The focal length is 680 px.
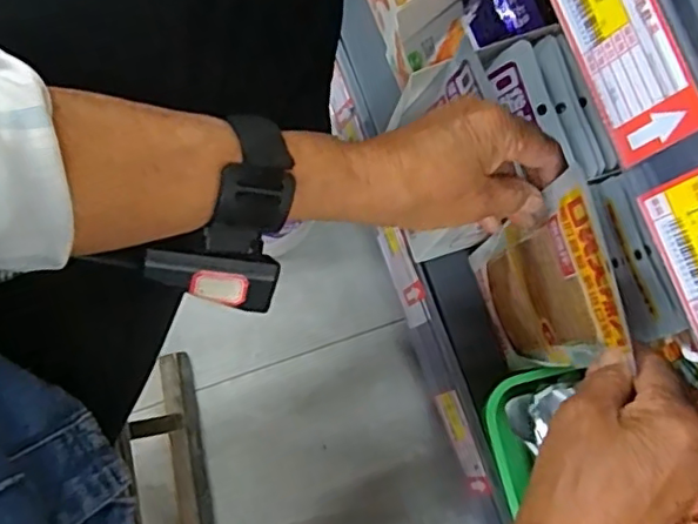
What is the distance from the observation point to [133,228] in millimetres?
303

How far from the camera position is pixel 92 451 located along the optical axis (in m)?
0.300

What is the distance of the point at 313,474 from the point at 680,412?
47.6 cm

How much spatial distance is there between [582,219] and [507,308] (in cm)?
18.2

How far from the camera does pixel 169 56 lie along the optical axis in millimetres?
402

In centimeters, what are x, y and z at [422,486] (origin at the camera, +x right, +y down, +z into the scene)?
(7.7, 23.6, 70.7)

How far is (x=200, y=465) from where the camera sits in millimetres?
683

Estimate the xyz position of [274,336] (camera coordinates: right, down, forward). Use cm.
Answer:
(-8.0, 8.0, 72.6)

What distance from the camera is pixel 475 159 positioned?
0.346 metres

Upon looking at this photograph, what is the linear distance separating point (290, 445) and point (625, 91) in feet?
1.766

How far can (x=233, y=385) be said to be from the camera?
0.712m

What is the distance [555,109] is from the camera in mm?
475

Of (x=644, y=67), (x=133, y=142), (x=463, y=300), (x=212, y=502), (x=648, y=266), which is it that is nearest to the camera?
(x=644, y=67)

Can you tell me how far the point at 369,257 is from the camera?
739 mm

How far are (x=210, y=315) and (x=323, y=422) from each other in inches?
6.51

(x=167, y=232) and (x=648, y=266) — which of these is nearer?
(x=167, y=232)

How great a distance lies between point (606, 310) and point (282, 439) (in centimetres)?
43.6

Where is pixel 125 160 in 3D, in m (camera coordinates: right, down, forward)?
(-0.094, -0.043, 0.284)

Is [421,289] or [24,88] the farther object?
[421,289]

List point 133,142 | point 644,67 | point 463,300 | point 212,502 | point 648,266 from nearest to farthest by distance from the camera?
point 644,67 → point 133,142 → point 648,266 → point 463,300 → point 212,502

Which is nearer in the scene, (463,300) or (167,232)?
(167,232)

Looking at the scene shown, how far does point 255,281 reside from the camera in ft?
1.148

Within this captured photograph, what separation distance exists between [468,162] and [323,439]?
44.3cm
